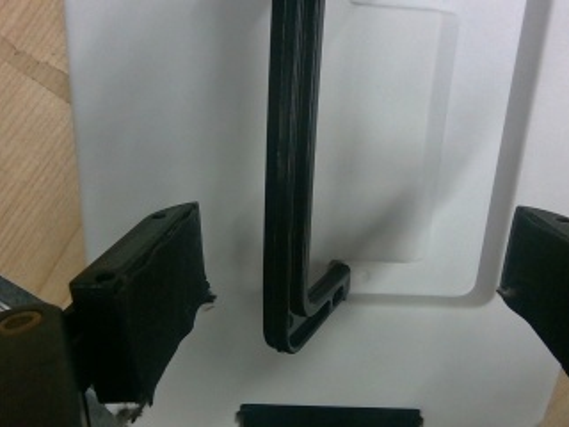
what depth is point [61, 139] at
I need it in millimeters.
154
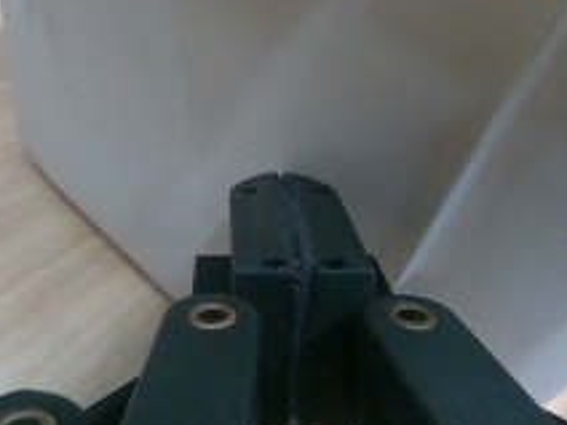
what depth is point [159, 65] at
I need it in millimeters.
111
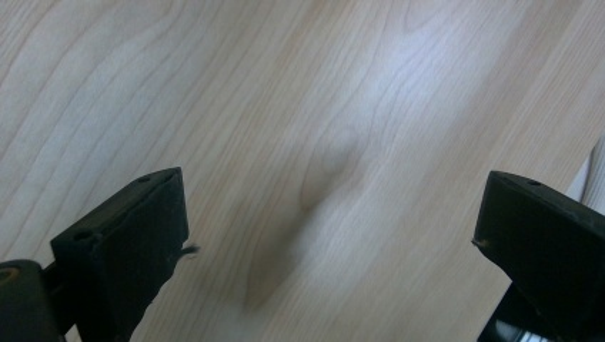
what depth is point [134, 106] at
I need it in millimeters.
130
